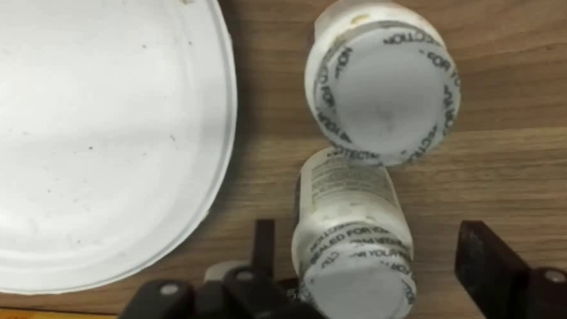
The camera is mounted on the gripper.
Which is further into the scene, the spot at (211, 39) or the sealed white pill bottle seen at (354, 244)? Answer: That would be the spot at (211, 39).
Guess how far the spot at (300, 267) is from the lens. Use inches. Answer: That's 6.4 inches.
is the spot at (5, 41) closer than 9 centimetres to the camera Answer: Nope
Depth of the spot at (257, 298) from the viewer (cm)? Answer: It's about 11.0 centimetres away.
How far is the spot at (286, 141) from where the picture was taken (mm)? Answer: Roughly 227 millimetres from the viewpoint.
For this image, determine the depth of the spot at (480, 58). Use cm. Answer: I'd say 20.7 centimetres.
